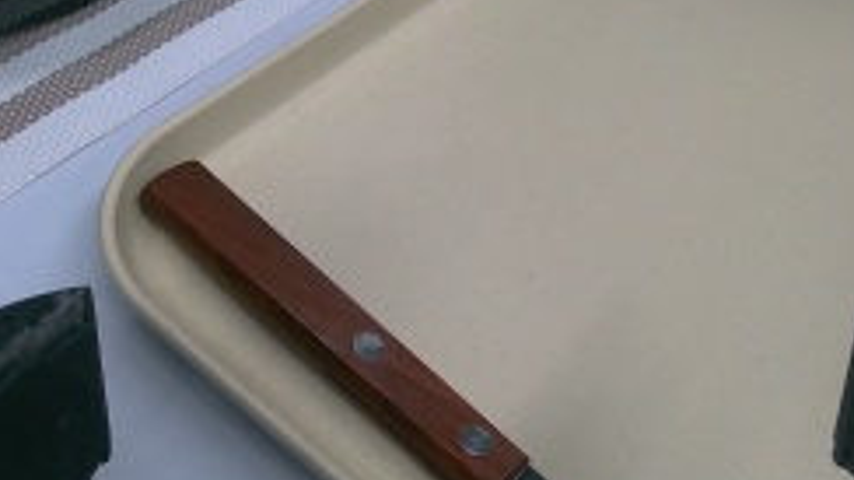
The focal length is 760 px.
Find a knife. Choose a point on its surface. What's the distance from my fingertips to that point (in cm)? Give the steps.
Where the fingertips would meet: pixel (466, 317), depth ≈ 11.4 cm
Knife: pixel (362, 359), depth ≈ 14.8 cm
Ahead = object depth - fingertip depth = 14.8 - 11.4 = 3.4 cm
Right of the fingertips ≈ -1.7 cm
Down from the fingertips ≈ 1.0 cm
Straight-line distance = √(ahead² + right² + down²) = √(3.4² + (-1.7)² + 1.0²) = 3.9 cm
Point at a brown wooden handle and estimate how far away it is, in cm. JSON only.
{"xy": [187, 201], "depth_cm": 16.4}
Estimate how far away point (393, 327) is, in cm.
16.5
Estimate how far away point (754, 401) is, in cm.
16.6
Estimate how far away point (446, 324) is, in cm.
16.7
